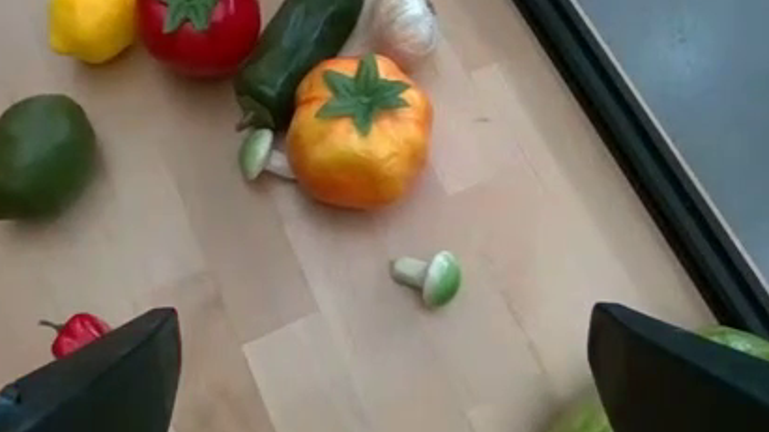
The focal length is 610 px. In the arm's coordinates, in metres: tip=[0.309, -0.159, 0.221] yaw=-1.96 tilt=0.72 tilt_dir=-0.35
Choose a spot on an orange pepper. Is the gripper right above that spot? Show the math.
Orange pepper: at (358, 139)
Going straight down, the gripper lands at: (359, 416)
Error right in the image ≈ 0.000 m
Error up in the image ≈ 0.126 m
Image right, in the arm's axes = (cos(yaw), sin(yaw)) = (cos(-1.96), sin(-1.96)) = (-0.379, -0.925)
Image up, in the arm's axes = (-sin(yaw), cos(yaw)) = (0.925, -0.379)
Move = error right * image right + error up * image up = 0.000 * (-0.379, -0.925) + 0.126 * (0.925, -0.379) = (0.117, -0.048) m
Target = tip + move = (0.309, -0.159) + (0.117, -0.048) = (0.426, -0.207) m
Distance to move = sqrt(0.117^2 + (-0.048)^2) = 0.126 m
Lined up (within 0.02 m)? 0.126 >= 0.02, so no
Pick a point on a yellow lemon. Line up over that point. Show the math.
Yellow lemon: at (92, 4)
Going straight down, the gripper lands at: (359, 416)
Error right in the image ≈ -0.151 m
Error up in the image ≈ 0.222 m
Image right, in the arm's axes = (cos(yaw), sin(yaw)) = (cos(-1.96), sin(-1.96)) = (-0.379, -0.925)
Image up, in the arm's axes = (-sin(yaw), cos(yaw)) = (0.925, -0.379)
Move = error right * image right + error up * image up = -0.151 * (-0.379, -0.925) + 0.222 * (0.925, -0.379) = (0.263, 0.056) m
Target = tip + move = (0.309, -0.159) + (0.263, 0.056) = (0.572, -0.103) m
Distance to move = sqrt(0.263^2 + 0.056^2) = 0.269 m
Already lined up (within 0.02 m)? 0.269 >= 0.02, so no
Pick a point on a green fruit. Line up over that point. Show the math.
Green fruit: at (34, 156)
Going straight down, the gripper lands at: (359, 416)
Error right in the image ≈ -0.170 m
Error up in the image ≈ 0.128 m
Image right, in the arm's axes = (cos(yaw), sin(yaw)) = (cos(-1.96), sin(-1.96)) = (-0.379, -0.925)
Image up, in the arm's axes = (-sin(yaw), cos(yaw)) = (0.925, -0.379)
Move = error right * image right + error up * image up = -0.170 * (-0.379, -0.925) + 0.128 * (0.925, -0.379) = (0.183, 0.109) m
Target = tip + move = (0.309, -0.159) + (0.183, 0.109) = (0.492, -0.050) m
Distance to move = sqrt(0.183^2 + 0.109^2) = 0.213 m
Already lined up (within 0.02 m)? 0.213 >= 0.02, so no
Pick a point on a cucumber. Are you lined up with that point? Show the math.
Cucumber: at (309, 28)
Going straight down, the gripper lands at: (359, 416)
Error right in the image ≈ -0.026 m
Error up in the image ≈ 0.212 m
Image right, in the arm's axes = (cos(yaw), sin(yaw)) = (cos(-1.96), sin(-1.96)) = (-0.379, -0.925)
Image up, in the arm's axes = (-sin(yaw), cos(yaw)) = (0.925, -0.379)
Move = error right * image right + error up * image up = -0.026 * (-0.379, -0.925) + 0.212 * (0.925, -0.379) = (0.206, -0.056) m
Target = tip + move = (0.309, -0.159) + (0.206, -0.056) = (0.515, -0.215) m
Distance to move = sqrt(0.206^2 + (-0.056)^2) = 0.213 m
Lined up (within 0.02 m)? 0.213 >= 0.02, so no
